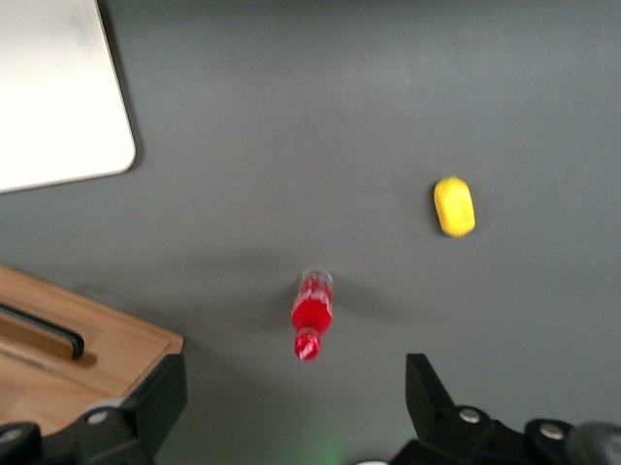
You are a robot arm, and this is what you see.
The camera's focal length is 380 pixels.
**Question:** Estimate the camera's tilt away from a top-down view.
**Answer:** approx. 15 deg

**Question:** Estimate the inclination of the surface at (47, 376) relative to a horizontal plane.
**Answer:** approx. 85 deg

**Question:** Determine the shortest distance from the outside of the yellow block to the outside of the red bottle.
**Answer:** approx. 0.173 m

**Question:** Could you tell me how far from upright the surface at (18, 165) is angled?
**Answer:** approx. 89 deg

